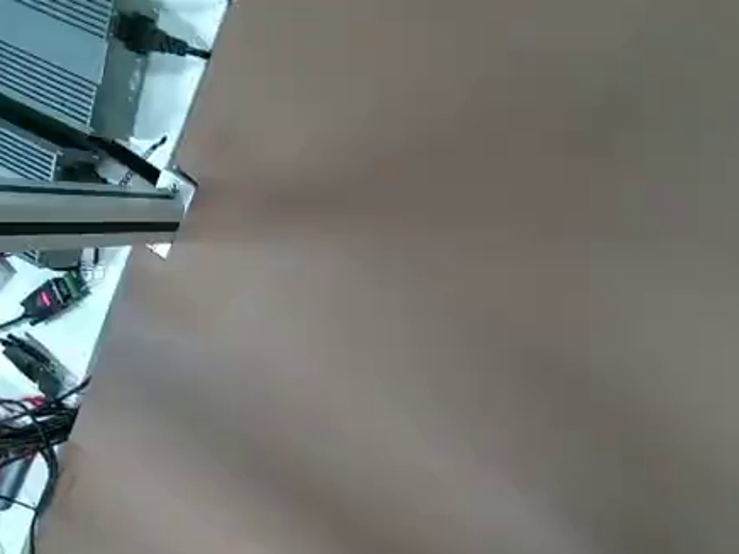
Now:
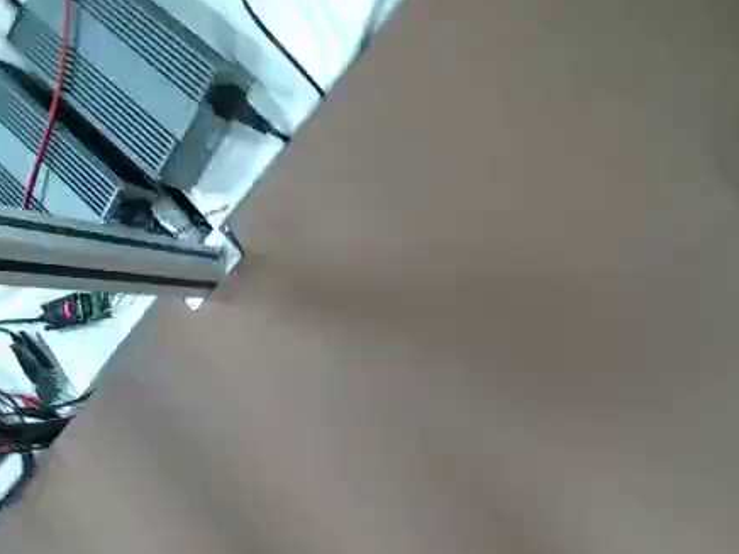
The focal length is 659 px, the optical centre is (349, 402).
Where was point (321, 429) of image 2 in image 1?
[320, 338]
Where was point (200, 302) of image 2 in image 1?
[169, 247]
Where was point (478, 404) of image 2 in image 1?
[467, 262]
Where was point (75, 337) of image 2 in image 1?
[62, 325]
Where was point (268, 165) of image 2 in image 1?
[197, 88]
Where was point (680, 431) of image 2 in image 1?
[676, 225]
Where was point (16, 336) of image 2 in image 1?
[5, 341]
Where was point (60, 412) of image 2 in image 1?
[67, 402]
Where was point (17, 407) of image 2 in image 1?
[27, 409]
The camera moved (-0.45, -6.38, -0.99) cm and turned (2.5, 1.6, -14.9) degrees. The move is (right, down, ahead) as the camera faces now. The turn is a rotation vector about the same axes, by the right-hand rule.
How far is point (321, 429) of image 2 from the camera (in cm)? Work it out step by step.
Match in image 1: (320, 338)
Lens distortion: small
With the camera's turn undone = (320, 338) rotated by (-2.5, -1.6, 14.9) degrees = (316, 359)
Parallax in y = 359 - 429 = -70 px
Pixels from centre = 359 - 402 = -43 px
Depth = (focal length · move down - pixels from centre · move ahead) / parallax = (659 · (-6.38) - (-43) · (-0.99)) / (-70) = (-4204.42 - 42.57) / (-70) = -4246.99 / (-70) = 60.7 cm
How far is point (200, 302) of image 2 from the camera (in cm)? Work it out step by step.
Match in image 1: (169, 247)
Lens distortion: small
With the camera's turn undone = (169, 247) rotated by (-2.5, -1.6, 14.9) degrees = (194, 233)
Parallax in y = 233 - 302 = -69 px
Pixels from centre = 233 - 402 = -169 px
Depth = (focal length · move down - pixels from centre · move ahead) / parallax = (659 · (-6.38) - (-169) · (-0.99)) / (-69) = (-4204.42 - 167.31) / (-69) = -4371.73 / (-69) = 63.4 cm
